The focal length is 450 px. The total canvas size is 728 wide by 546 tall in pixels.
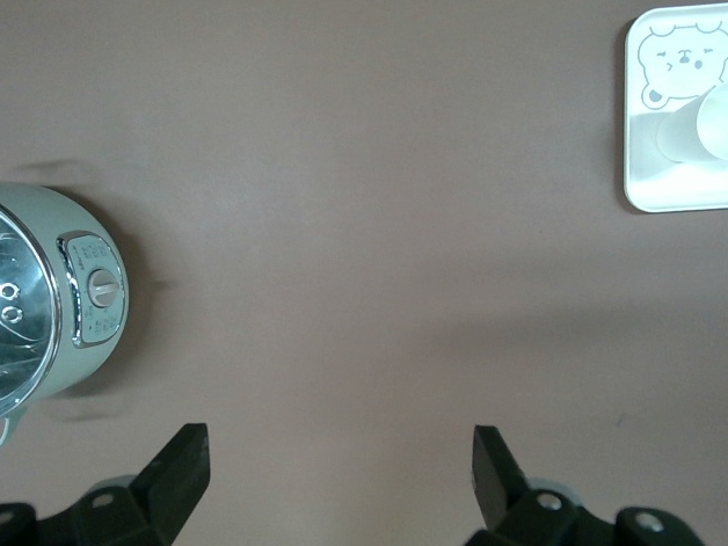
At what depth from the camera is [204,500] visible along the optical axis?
58.3 cm

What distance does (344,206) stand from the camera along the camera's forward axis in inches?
21.12

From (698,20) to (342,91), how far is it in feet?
1.327

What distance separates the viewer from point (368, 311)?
54.9 cm

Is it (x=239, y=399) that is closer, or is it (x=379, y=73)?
(x=379, y=73)

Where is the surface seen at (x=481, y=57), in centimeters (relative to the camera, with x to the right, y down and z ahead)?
(13.5, -24.7, 51.3)

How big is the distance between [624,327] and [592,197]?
16.2 cm

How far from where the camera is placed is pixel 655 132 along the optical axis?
1.679 feet

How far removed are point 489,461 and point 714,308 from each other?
0.561 m

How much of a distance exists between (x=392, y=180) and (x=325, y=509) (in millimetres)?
428

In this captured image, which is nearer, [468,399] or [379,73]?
[379,73]

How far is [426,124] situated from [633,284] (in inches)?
12.33

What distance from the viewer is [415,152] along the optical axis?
527 millimetres

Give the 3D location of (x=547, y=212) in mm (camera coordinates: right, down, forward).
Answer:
(217, -71, 528)

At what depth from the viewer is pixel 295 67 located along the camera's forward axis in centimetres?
52.2

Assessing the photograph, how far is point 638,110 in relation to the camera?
0.509 metres

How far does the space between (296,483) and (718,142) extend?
613 mm

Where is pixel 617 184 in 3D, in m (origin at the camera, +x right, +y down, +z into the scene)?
(0.297, -0.103, 0.521)

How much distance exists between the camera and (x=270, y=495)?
1.898 feet

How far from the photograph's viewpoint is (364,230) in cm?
53.9

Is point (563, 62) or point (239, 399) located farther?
point (239, 399)
